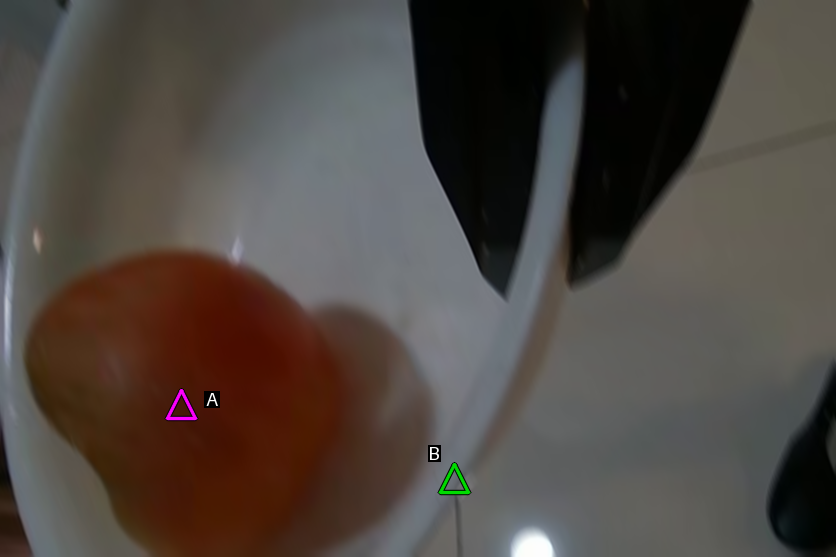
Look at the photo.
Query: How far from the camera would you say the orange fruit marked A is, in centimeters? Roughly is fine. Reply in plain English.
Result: Depth: 11 cm.
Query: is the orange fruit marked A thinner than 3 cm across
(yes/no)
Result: no
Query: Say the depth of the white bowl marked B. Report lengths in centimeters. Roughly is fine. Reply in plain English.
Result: Around 7 cm.
